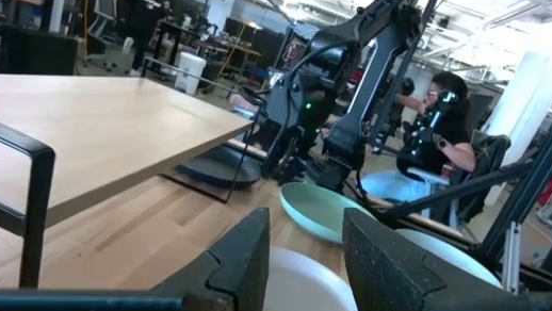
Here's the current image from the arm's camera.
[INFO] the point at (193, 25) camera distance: 434.5 centimetres
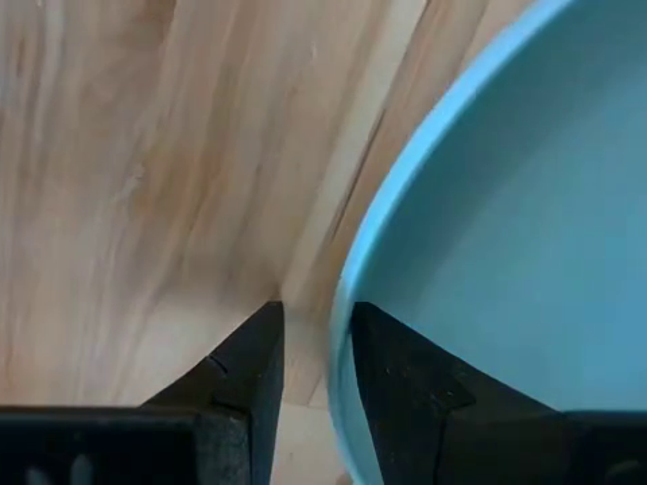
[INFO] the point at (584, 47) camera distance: 9.4 centimetres
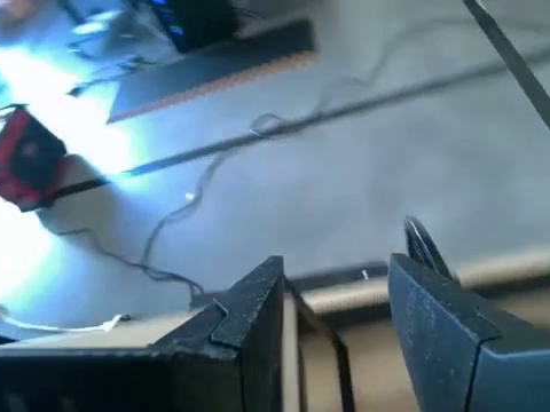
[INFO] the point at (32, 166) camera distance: 215.3 centimetres
